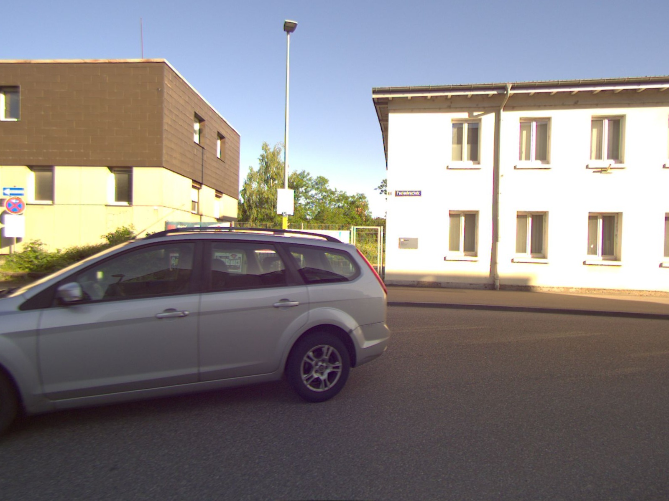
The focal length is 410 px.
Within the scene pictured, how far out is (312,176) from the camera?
47921 mm

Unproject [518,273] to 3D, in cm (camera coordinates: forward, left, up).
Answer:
(1382, -617, -76)

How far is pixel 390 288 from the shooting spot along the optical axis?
416cm

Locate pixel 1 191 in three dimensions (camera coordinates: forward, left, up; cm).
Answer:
(1449, 1174, 202)

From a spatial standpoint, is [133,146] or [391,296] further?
[133,146]

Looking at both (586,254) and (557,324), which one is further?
(586,254)

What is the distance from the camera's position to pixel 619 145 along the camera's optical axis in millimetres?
13184

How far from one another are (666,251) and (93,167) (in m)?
19.8

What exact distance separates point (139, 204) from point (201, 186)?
4.37 meters

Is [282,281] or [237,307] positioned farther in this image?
[282,281]

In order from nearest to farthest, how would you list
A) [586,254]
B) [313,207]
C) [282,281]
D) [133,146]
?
1. [282,281]
2. [586,254]
3. [133,146]
4. [313,207]

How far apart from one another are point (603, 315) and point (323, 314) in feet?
27.6

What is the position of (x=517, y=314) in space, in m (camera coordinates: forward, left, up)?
(9.16, -4.07, -1.37)

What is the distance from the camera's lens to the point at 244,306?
3.43m

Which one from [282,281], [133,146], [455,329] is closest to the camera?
[282,281]

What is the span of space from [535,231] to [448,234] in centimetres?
292

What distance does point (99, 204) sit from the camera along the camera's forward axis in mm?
14858

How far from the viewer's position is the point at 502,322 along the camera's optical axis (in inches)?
319

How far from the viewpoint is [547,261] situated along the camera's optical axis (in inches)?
539

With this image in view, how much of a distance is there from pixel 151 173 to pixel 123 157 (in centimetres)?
114

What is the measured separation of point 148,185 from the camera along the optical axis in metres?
14.7

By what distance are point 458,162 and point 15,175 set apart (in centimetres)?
1581

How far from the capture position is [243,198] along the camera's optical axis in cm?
4820
